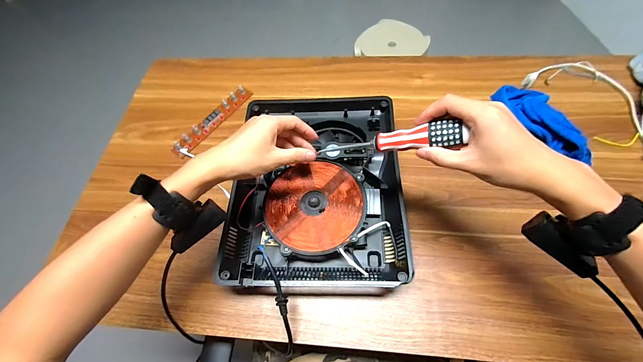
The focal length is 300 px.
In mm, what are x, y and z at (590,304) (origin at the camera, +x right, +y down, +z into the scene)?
(372, 171, 409)

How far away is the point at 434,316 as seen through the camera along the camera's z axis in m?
0.418

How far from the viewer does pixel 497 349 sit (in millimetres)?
395

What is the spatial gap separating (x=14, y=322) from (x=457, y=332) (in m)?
0.484

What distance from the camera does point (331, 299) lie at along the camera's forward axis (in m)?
0.439

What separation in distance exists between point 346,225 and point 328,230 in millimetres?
29

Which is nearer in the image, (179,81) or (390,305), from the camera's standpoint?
(390,305)

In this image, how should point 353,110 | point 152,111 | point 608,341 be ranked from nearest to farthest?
point 608,341 → point 353,110 → point 152,111

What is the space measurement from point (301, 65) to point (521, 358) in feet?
2.249

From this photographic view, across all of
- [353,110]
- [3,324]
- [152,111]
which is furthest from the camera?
[152,111]

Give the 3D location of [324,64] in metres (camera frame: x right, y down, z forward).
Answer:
(0.007, -0.280, 0.710)

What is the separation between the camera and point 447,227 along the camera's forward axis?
0.477 metres

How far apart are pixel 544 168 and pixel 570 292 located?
0.858ft

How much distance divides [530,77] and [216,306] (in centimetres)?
72.8

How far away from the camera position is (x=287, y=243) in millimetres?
430

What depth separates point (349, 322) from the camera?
1.373ft

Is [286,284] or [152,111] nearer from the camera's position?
[286,284]

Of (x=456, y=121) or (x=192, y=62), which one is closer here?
(x=456, y=121)

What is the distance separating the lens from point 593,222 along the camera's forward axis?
26.3 cm

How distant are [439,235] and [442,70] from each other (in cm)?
37.9

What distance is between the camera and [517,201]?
1.636 feet

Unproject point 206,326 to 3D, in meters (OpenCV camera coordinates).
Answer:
(-0.171, 0.215, 0.439)

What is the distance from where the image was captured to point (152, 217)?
0.998 ft
